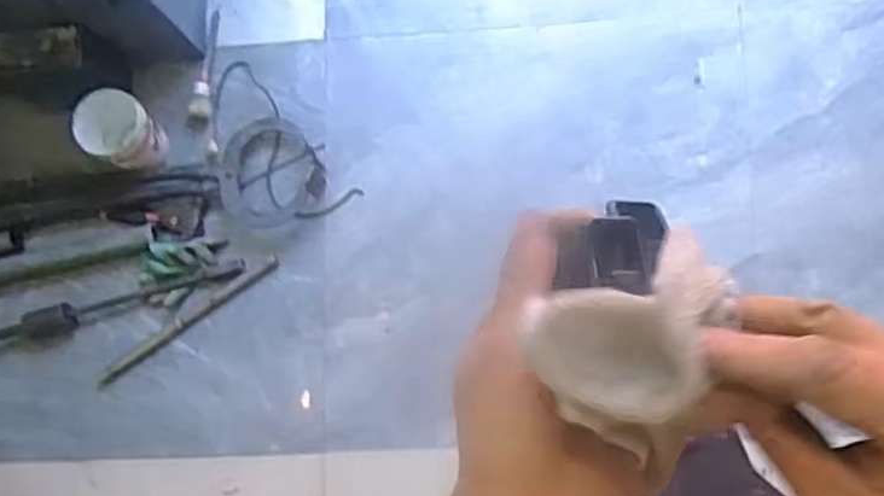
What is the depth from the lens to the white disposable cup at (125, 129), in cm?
143.6
